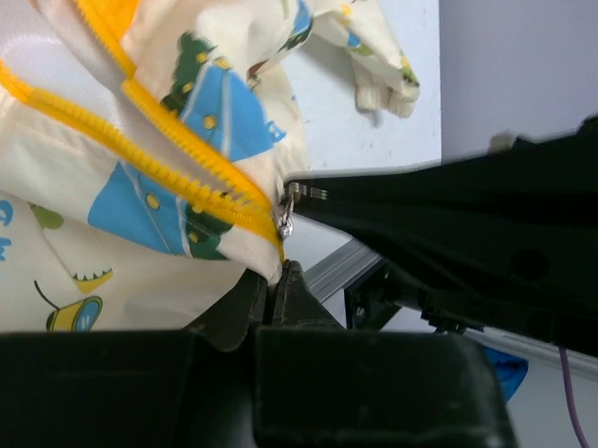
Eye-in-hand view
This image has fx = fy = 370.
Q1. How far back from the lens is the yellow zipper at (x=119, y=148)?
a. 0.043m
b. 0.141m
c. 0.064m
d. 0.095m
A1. b

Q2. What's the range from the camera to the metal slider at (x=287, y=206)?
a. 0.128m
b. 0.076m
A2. a

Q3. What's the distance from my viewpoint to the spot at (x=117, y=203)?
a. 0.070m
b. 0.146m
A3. b

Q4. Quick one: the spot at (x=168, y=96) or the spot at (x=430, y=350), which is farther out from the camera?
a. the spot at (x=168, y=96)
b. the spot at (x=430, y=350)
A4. a

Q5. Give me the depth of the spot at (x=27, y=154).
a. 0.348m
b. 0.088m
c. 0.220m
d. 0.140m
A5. d

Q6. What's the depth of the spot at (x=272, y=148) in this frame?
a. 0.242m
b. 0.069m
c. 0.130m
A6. c

